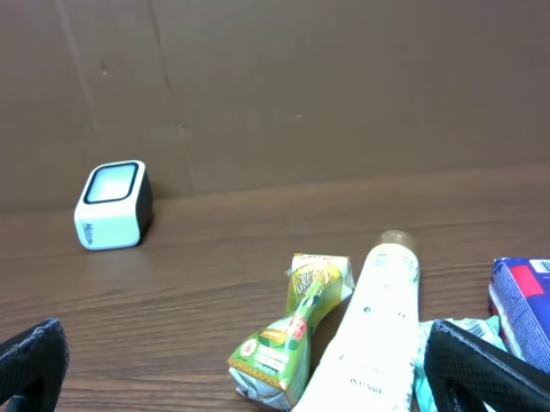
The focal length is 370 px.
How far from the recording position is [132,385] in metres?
0.302

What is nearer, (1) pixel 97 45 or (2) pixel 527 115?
(1) pixel 97 45

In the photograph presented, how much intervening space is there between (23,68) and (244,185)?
1.329 feet

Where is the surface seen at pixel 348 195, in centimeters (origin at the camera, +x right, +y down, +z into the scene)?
(11.1, -1.7, 57.6)

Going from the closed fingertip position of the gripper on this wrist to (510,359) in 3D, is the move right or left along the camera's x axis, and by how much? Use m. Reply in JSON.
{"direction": "right", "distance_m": 0.053}

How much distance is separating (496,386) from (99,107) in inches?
25.22

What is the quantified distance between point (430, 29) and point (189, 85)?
0.353 m

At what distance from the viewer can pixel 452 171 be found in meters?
0.609

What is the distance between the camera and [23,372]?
2.88 inches

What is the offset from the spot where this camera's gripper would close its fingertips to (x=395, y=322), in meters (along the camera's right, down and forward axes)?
(0.099, 0.054, 0.196)

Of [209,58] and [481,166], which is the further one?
[481,166]

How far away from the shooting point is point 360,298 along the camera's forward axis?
0.320 metres

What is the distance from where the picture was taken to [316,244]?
46.5 cm

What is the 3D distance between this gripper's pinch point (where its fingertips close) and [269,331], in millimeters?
187

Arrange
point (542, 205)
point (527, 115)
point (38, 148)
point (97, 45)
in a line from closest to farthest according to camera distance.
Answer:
point (542, 205) → point (97, 45) → point (527, 115) → point (38, 148)

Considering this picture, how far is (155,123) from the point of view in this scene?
596mm

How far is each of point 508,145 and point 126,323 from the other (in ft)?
1.965

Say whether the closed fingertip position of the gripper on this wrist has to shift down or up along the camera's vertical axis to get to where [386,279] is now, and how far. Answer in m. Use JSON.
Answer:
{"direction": "down", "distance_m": 0.029}

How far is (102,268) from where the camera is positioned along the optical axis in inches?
18.39

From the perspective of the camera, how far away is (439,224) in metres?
0.475

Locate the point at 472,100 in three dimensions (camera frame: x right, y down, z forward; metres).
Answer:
(0.290, -0.157, 0.570)

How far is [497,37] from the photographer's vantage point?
20.85 inches

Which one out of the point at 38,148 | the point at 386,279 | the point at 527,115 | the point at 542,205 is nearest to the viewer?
the point at 386,279

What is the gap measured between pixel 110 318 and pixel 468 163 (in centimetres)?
56.5

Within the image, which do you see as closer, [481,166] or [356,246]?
[356,246]

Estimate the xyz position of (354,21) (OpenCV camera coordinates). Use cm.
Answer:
(10.9, -25.7, 52.3)

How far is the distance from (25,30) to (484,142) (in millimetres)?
726
